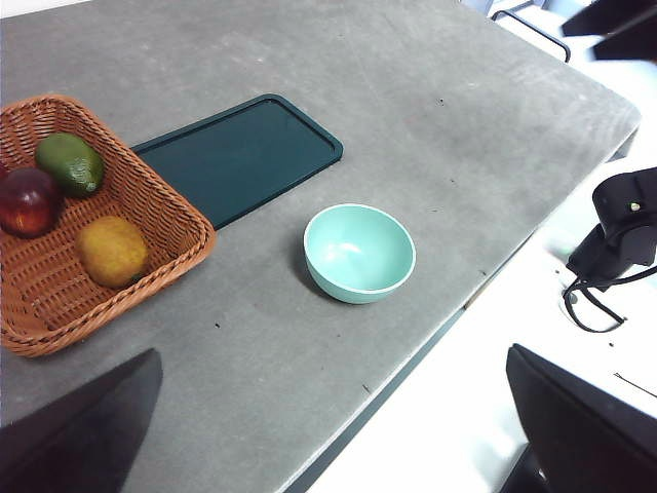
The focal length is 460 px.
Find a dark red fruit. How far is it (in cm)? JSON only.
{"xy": [28, 201], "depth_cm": 43.8}
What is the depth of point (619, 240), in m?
0.514
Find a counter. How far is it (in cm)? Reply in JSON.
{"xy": [431, 114], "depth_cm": 76.0}
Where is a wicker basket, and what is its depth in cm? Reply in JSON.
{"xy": [176, 211], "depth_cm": 46.5}
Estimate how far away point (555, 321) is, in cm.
53.9
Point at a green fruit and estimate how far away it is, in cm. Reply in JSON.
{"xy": [71, 165], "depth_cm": 47.7}
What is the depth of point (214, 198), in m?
0.559
